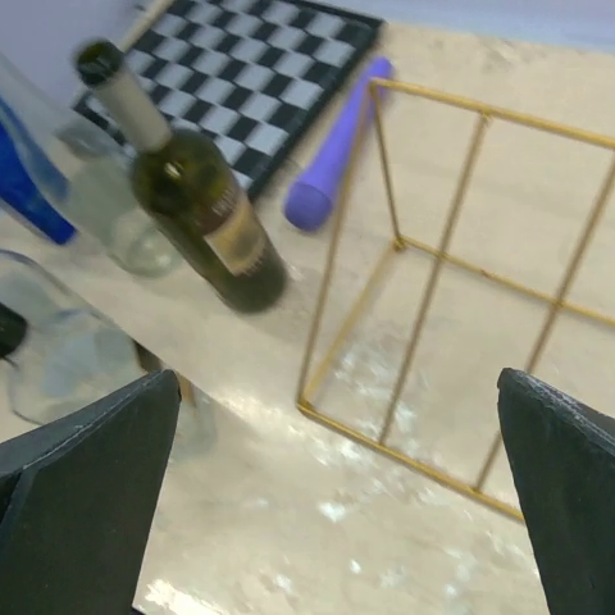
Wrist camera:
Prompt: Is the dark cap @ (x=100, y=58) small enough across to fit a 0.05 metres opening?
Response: Yes.

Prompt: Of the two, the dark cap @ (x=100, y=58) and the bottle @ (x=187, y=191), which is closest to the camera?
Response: dark cap

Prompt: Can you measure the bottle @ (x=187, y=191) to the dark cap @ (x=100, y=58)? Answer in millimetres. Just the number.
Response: 103

